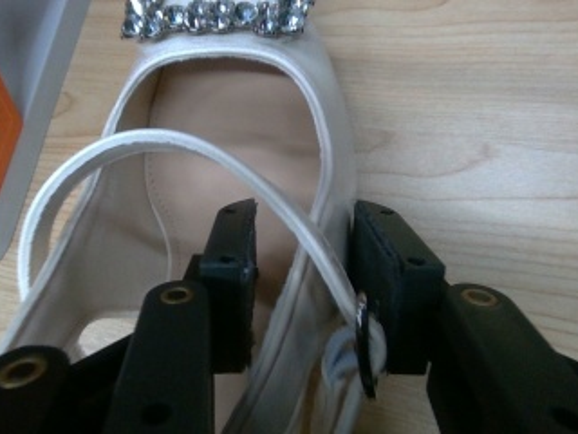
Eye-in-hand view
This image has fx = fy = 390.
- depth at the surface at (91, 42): 16.8 centimetres
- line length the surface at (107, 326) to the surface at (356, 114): 11.8 centimetres
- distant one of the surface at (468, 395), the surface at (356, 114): the surface at (356, 114)
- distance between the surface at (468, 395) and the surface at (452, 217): 8.1 centimetres
